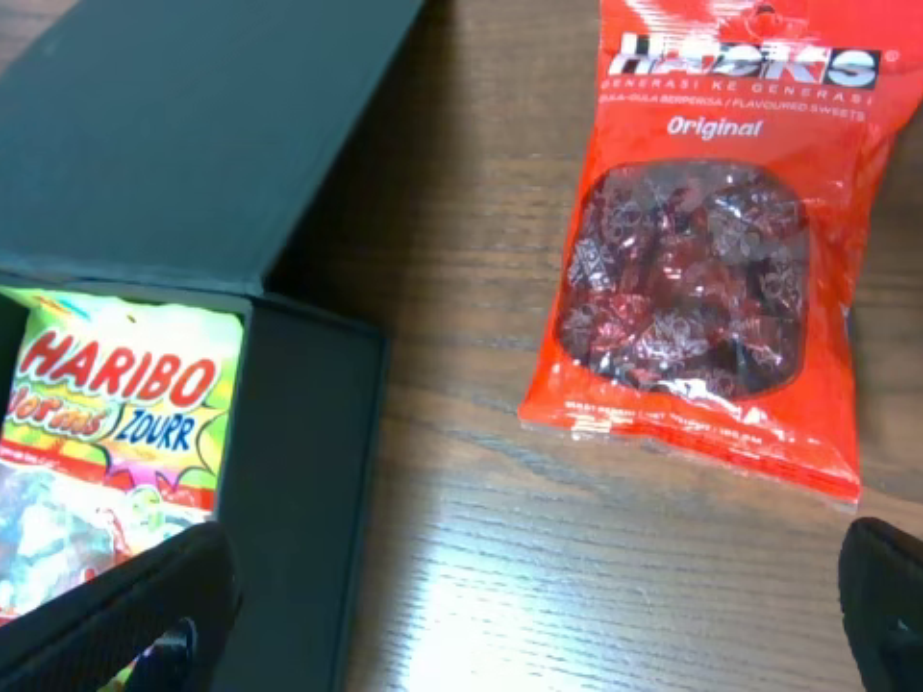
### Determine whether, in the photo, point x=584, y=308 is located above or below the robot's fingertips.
above

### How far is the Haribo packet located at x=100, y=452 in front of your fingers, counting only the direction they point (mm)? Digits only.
140

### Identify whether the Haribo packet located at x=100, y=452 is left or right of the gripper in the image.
left

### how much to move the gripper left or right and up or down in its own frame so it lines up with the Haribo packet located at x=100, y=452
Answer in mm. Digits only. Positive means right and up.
(-176, -75)

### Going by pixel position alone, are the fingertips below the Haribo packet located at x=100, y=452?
yes

